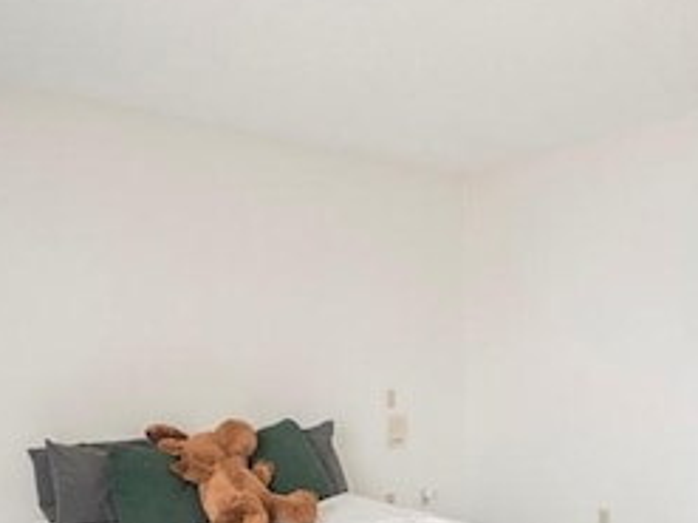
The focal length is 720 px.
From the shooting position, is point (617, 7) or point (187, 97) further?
point (187, 97)

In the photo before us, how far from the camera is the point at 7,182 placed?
10.7 feet

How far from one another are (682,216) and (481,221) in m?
1.42

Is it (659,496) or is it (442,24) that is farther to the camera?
(659,496)

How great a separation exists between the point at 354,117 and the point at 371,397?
66.5 inches

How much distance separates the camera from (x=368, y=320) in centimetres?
455

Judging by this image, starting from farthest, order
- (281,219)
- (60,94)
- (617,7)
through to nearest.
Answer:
(281,219), (60,94), (617,7)

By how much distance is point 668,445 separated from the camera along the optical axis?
3.85 meters

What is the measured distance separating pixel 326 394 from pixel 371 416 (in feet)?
1.28

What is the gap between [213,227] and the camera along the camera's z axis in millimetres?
3907

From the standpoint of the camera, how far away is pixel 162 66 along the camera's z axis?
3194mm

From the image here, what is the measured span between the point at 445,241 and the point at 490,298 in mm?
494

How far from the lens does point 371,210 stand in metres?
4.67

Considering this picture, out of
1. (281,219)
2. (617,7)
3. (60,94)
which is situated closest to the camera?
(617,7)

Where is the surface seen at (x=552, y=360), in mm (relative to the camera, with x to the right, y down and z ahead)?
(1233, 637, 4490)

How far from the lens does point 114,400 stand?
11.2 feet

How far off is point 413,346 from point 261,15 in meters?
2.58

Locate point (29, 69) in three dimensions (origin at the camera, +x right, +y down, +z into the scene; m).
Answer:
(-1.39, -0.81, 3.17)

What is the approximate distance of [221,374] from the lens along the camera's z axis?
12.5 feet

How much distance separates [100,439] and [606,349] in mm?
2824

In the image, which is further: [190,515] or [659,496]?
[659,496]

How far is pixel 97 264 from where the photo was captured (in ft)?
11.4

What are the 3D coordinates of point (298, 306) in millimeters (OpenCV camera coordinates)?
(-310, 288, 4204)
